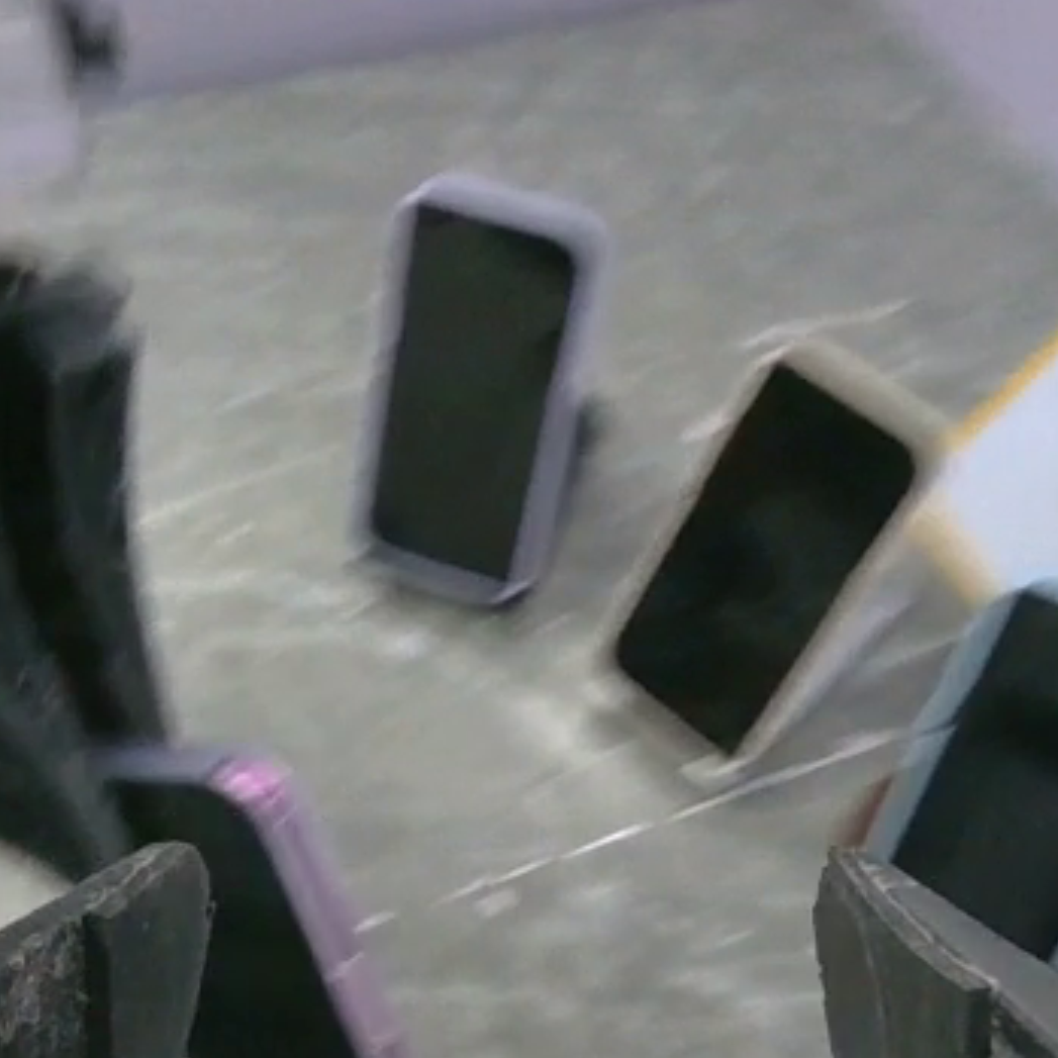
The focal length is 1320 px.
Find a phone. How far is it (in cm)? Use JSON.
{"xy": [498, 256], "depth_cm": 46.5}
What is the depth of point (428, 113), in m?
0.73
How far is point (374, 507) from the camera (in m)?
0.53
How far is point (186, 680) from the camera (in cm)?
53.0
